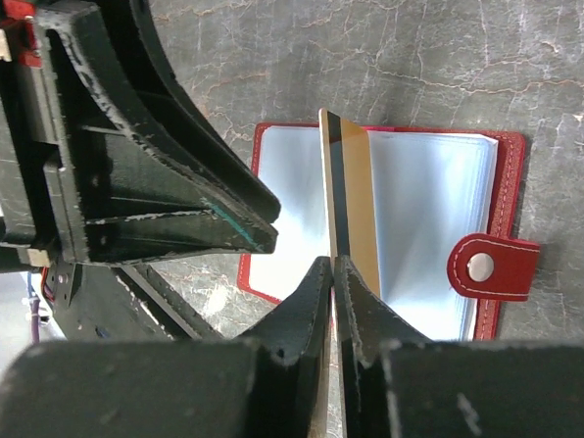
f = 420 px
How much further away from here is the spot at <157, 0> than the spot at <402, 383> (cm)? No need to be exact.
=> 32 cm
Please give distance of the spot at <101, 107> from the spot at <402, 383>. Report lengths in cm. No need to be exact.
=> 14 cm
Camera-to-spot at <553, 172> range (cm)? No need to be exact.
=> 15 cm
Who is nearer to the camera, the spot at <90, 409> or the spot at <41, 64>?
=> the spot at <90, 409>
